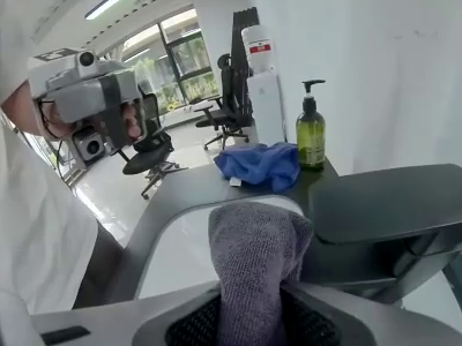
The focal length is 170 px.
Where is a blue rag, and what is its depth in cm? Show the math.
Pixel: (258, 165)
Endpoints: (220, 172), (300, 166)
Size in the image = sqrt((300 - 220)**2 + (172 - 166)**2) = 80 px
Actual size ~ 18.6 cm
Distance from the camera = focal length * actual size / size in the image = 170 * 18.6 / 80 = 39.5 cm
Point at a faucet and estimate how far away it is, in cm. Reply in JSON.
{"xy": [402, 204], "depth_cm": 6.3}
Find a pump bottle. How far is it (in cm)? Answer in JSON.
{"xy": [310, 135], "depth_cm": 32.9}
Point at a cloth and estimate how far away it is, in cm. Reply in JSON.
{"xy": [252, 280], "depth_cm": 8.4}
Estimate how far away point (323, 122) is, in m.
0.316
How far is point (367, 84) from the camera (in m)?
0.298
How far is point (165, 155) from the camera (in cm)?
171.6
